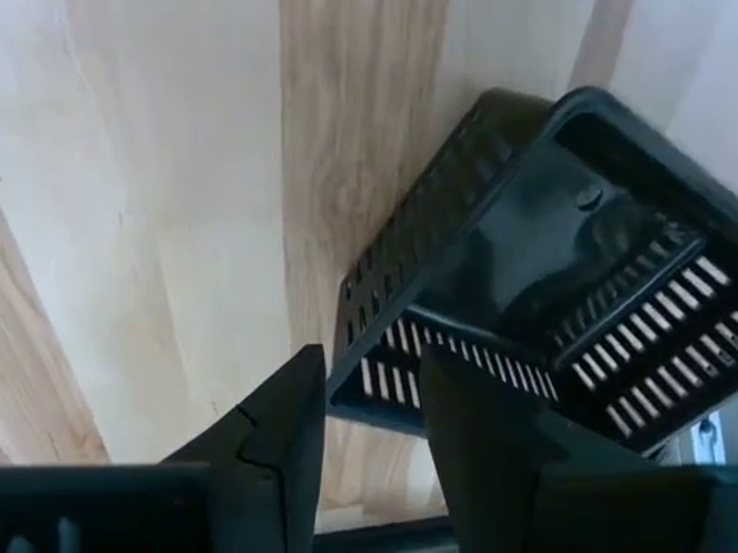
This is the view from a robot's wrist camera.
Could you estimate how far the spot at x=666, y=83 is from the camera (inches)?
I'd say 6.7 inches.

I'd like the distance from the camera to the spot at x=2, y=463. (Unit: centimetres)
I'd say 21.7 centimetres.

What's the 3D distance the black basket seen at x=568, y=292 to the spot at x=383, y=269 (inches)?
Somewhere around 4.3 inches.

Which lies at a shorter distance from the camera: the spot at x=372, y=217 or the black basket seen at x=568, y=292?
The spot at x=372, y=217 is closer.

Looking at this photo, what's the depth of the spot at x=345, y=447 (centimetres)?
It's 27.0 centimetres away.

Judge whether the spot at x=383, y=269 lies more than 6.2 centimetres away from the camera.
Yes

